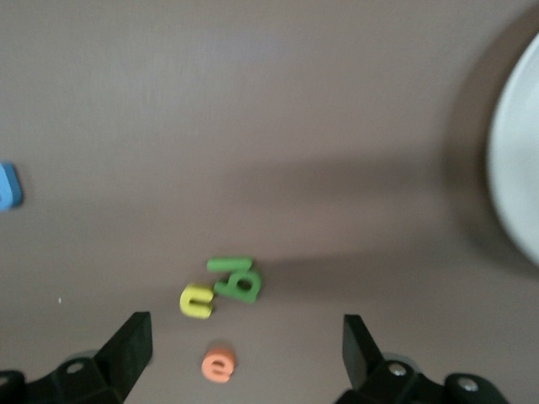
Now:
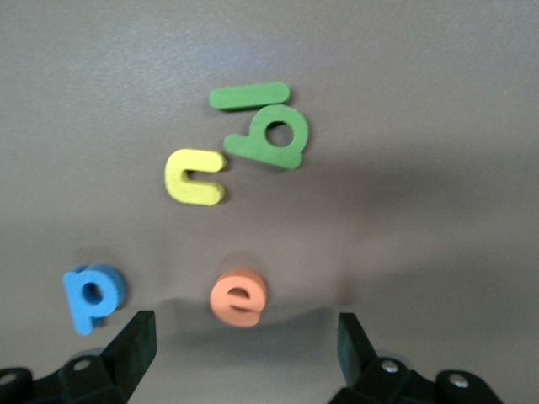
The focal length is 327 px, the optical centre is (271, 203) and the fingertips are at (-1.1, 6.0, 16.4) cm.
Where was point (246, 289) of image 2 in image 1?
[222, 361]
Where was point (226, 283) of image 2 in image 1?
[211, 358]
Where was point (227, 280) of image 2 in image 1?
[211, 357]
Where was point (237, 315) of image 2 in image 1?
[217, 376]
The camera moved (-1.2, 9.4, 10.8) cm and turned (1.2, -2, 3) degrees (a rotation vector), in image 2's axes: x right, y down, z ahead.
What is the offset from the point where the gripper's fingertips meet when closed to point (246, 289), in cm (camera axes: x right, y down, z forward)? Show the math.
In image 1: (222, 361)
Lens distortion: small
With the camera's turn undone = (222, 361) rotated by (-1.2, 2, -3) degrees = (242, 371)
Shift in y = 371 - 289 = 82 px
Pixels from centre = 371 - 203 = 168 px
Depth = (focal length * move down - pixels from centre * move ahead) / shift = (327 * 9.4 - 168 * 10.8) / 82 = (3073.8 - 1814.4) / 82 = 1259.4 / 82 = 15.4 cm
Right of the camera = (x - centre x) * depth / focal length = (246 - 271) * 15.4 / 327 = -1.2 cm
Down from the camera = (y - centre y) * depth / focal length = (289 - 203) * 15.4 / 327 = 4.1 cm
From the fingertips = (right, down, depth) - fingertips = (-1.2, 4.1, 15.4) - (-1.1, 6.0, 16.4) = (-0.1, -1.9, -1.0) cm
Between the fingers? no
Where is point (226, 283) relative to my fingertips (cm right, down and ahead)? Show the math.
In image 1: (211, 358)
Lens distortion: small
With the camera's turn undone = (211, 358) rotated by (-1.2, 2, -3) degrees = (231, 368)
Shift in y = 368 - 283 = 85 px
Pixels from centre = 368 - 203 = 165 px
Depth = (focal length * move down - pixels from centre * move ahead) / shift = (327 * 9.4 - 165 * 10.8) / 85 = (3073.8 - 1782) / 85 = 1291.8 / 85 = 15.2 cm
Right of the camera = (x - centre x) * depth / focal length = (226 - 271) * 15.2 / 327 = -2.1 cm
Down from the camera = (y - centre y) * depth / focal length = (283 - 203) * 15.2 / 327 = 3.7 cm
From the fingertips = (right, down, depth) - fingertips = (-2.1, 3.7, 15.2) - (-1.1, 6.0, 16.4) = (-1.0, -2.3, -1.2) cm
Between the fingers? no
